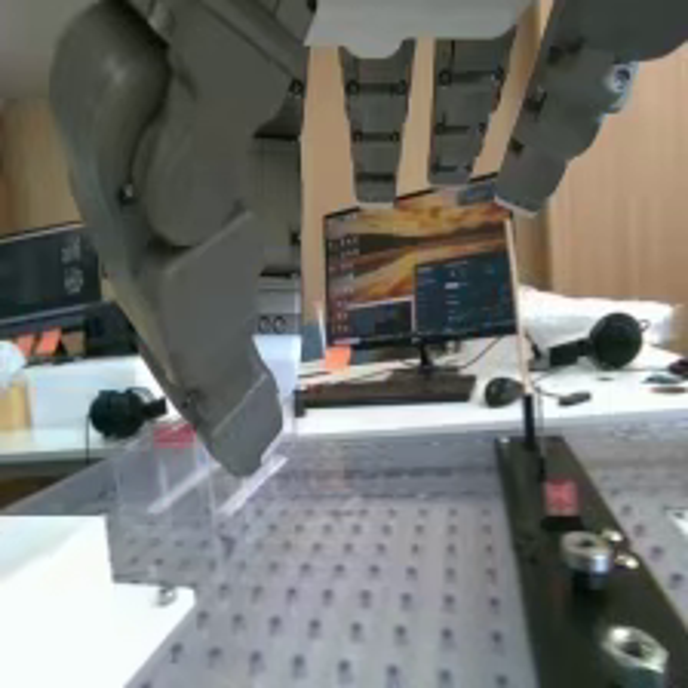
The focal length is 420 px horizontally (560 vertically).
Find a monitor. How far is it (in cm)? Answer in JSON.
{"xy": [434, 265], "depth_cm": 114.8}
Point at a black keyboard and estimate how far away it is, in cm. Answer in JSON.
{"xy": [403, 385], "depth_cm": 107.3}
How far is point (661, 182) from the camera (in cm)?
225.9
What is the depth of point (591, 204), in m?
2.336
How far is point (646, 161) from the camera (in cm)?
226.7
